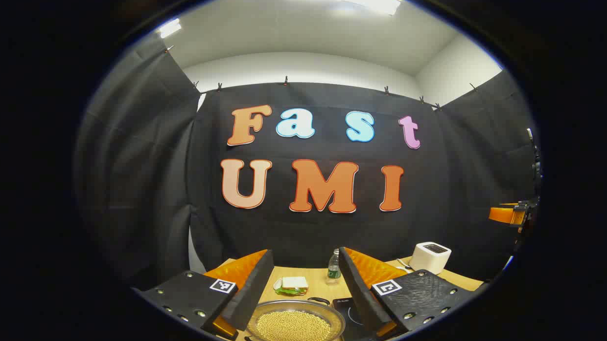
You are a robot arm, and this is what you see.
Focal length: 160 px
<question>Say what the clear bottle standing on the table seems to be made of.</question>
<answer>Clear plastic</answer>
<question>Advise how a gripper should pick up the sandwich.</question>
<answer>Gently, without squashing the bread</answer>
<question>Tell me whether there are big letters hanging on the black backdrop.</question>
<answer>Yes, there are.</answer>
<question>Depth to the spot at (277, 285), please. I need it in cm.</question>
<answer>49.7</answer>
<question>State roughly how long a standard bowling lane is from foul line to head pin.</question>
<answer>About 18 metres (60 feet)</answer>
